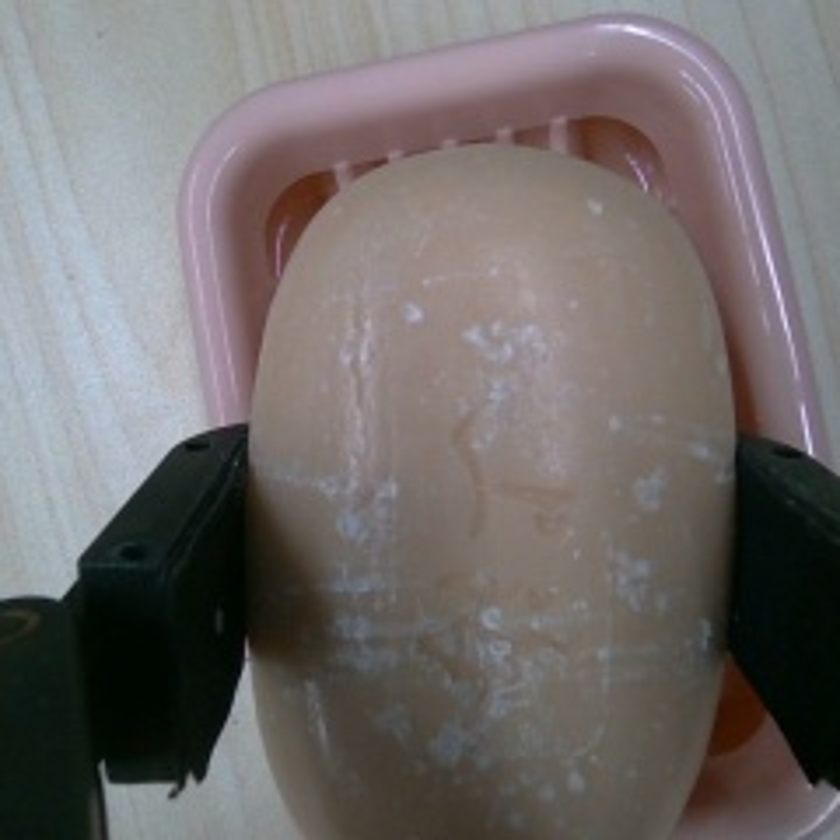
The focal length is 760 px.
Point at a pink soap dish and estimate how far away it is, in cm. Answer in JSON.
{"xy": [603, 89], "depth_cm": 11.0}
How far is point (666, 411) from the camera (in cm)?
7.4
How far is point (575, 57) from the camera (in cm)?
10.9
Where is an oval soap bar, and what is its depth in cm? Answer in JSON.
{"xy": [491, 523], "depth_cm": 7.0}
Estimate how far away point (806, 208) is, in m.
0.14
